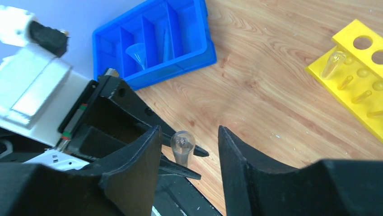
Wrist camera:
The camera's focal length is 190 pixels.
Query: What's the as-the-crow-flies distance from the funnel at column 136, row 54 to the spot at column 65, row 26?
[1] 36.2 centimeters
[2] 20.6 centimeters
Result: [2] 20.6 centimeters
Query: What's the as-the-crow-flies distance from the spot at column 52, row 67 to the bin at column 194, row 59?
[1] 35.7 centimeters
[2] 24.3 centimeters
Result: [1] 35.7 centimeters
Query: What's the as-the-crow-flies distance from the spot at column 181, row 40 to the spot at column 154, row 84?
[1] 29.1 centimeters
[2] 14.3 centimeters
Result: [2] 14.3 centimeters
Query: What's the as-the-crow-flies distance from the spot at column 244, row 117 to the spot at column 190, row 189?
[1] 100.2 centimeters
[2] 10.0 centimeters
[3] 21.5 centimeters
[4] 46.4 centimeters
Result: [3] 21.5 centimeters
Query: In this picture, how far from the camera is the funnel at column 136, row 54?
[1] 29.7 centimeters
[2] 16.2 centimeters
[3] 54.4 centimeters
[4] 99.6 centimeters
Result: [3] 54.4 centimeters
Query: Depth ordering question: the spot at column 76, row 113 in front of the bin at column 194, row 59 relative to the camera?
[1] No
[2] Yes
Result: [2] Yes
